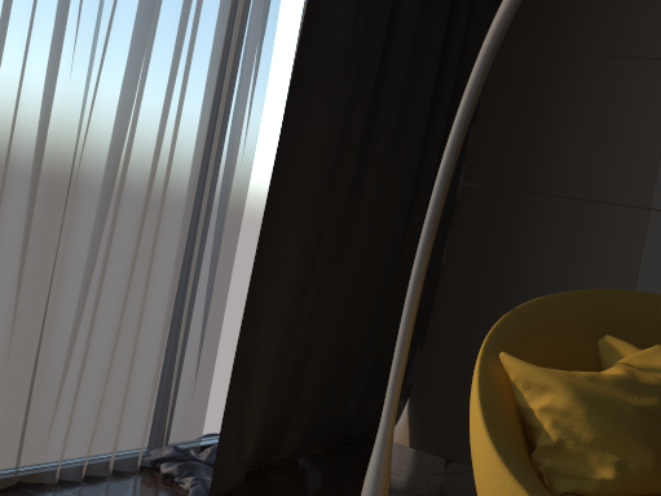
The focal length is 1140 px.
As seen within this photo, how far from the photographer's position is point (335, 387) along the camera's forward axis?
16.7 feet

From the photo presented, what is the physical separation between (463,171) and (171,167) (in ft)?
7.07

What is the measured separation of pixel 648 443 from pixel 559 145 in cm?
263

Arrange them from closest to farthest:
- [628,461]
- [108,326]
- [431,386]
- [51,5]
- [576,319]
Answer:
[628,461]
[51,5]
[576,319]
[108,326]
[431,386]

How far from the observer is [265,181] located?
489cm

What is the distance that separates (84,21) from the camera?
3571 millimetres

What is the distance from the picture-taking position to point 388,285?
516cm

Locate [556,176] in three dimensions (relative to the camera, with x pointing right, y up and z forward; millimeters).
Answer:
(1105, 347, 5496)

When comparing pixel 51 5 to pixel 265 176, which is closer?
pixel 51 5

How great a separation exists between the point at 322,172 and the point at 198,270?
2.03ft

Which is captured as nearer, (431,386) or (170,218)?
(170,218)

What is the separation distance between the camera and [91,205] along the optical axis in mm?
3726

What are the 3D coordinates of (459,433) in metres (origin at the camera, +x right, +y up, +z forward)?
(0.65, -0.93, 5.68)

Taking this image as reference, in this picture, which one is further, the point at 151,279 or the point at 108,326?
the point at 151,279

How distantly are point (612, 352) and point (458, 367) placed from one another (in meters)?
2.19

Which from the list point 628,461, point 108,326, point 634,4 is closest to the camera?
point 628,461

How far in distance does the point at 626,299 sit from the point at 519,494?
3.67ft

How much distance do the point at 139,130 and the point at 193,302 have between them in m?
0.78

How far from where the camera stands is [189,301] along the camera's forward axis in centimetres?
442

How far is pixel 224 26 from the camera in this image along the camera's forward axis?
418 cm

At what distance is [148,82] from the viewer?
3.95 metres

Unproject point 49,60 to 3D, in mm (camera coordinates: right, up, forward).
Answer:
(-817, 548, 3404)

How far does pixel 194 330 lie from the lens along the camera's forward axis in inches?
174
